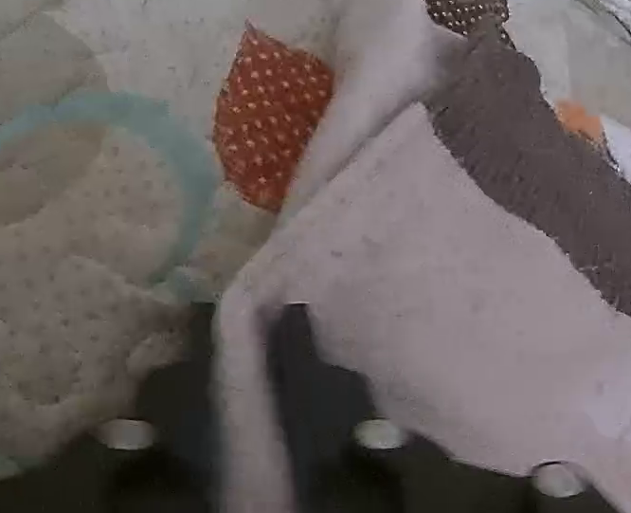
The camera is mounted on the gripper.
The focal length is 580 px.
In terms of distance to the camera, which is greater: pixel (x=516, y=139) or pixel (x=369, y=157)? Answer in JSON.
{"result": "pixel (x=516, y=139)"}

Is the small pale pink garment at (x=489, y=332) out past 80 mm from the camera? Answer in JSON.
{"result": true}

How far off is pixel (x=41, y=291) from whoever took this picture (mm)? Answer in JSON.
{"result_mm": 110}

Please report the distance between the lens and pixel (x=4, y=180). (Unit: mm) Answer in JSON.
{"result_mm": 114}

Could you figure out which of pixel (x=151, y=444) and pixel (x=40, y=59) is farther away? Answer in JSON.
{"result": "pixel (x=40, y=59)"}

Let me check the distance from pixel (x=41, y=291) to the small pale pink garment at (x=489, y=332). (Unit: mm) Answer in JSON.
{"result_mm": 111}

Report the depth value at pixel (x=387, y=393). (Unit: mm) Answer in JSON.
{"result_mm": 133}

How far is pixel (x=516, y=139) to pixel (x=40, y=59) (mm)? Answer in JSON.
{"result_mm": 144}

